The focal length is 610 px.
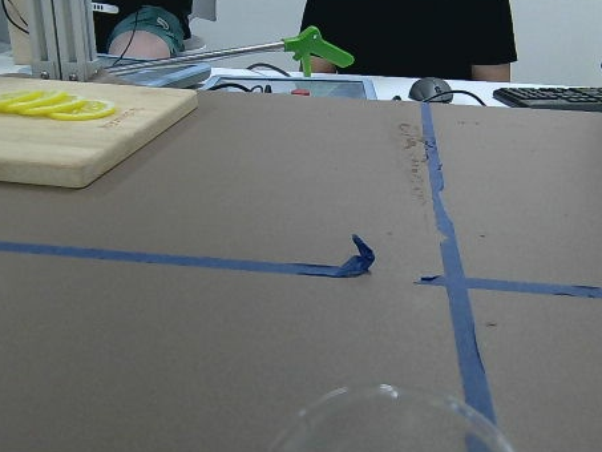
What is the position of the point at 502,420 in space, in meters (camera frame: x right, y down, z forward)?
(0.073, 0.071, 0.223)

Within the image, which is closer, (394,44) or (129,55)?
(394,44)

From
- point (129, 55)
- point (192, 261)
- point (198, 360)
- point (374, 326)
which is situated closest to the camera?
point (198, 360)

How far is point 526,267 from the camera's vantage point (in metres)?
0.329

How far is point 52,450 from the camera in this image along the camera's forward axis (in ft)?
0.682

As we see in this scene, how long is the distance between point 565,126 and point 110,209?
1.457 feet

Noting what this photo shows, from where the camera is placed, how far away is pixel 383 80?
4.315 feet

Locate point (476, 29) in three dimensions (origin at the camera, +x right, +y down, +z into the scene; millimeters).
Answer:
(398, -445, 1364)

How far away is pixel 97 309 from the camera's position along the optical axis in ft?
0.936

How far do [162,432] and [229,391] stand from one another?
29 millimetres

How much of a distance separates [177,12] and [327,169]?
4.726 feet

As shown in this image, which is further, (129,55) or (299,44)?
(129,55)

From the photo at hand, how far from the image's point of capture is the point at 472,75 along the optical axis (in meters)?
1.403

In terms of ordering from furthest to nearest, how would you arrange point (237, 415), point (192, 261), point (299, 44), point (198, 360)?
point (299, 44) > point (192, 261) > point (198, 360) > point (237, 415)

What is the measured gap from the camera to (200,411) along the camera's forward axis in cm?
22.5

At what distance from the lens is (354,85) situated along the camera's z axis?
109.2 cm

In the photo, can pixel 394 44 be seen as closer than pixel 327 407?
No

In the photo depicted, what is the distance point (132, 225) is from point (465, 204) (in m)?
0.215

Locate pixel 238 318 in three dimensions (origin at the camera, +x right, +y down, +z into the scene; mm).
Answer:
(-28, 41, 280)

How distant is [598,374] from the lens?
24.7 centimetres

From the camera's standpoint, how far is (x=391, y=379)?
243 mm

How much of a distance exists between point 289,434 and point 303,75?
42.69 inches

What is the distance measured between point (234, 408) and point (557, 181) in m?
0.327
